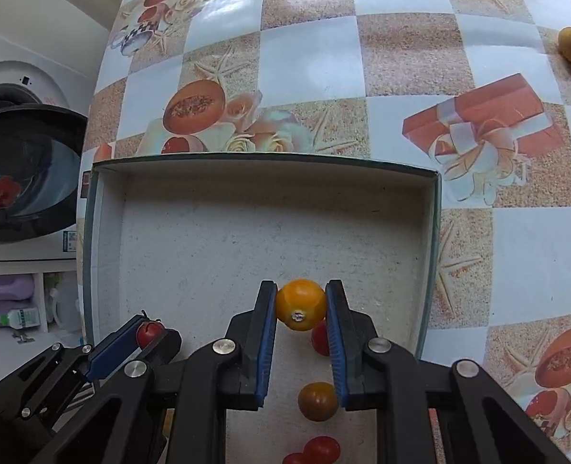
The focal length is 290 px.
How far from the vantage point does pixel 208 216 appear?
6.83 inches

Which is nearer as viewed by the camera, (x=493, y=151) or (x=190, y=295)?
(x=493, y=151)

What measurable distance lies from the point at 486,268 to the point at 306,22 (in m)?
0.186

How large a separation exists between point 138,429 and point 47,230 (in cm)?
85.9

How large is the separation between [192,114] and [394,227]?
149 mm

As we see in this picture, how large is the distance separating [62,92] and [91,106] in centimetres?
70.1

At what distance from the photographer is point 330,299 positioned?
0.344 ft

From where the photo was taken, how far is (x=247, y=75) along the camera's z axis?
171mm

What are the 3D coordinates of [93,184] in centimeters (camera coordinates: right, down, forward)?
(-13.4, -3.1, 17.0)

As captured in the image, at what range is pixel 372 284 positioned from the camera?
14.4 cm

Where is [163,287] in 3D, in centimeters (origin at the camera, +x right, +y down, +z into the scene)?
(-8.2, 3.8, 18.5)

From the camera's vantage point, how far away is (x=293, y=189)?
6.13 inches

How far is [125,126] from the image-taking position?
20.7cm

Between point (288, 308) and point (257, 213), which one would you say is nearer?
point (288, 308)

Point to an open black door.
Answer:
[5, 187]

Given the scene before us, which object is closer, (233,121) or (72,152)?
(233,121)

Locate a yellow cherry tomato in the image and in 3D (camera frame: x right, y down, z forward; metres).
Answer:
(301, 303), at (0.006, 0.026, 0.105)

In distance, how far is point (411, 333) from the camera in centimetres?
13.0

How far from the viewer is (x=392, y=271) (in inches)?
5.53
